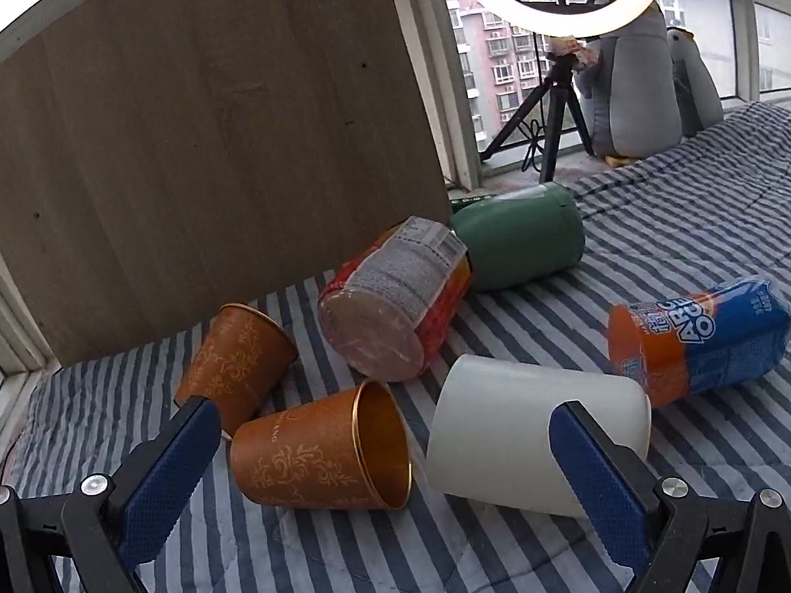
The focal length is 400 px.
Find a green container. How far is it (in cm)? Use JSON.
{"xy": [521, 241], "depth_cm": 30.2}
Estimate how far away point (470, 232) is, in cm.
30.8
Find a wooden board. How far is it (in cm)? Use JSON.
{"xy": [203, 131], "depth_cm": 35.7}
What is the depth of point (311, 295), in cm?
38.9
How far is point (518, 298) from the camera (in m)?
0.320
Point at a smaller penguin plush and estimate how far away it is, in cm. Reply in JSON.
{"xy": [693, 79], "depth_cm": 47.7}
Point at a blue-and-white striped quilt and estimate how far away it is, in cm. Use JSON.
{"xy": [450, 586], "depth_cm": 15.5}
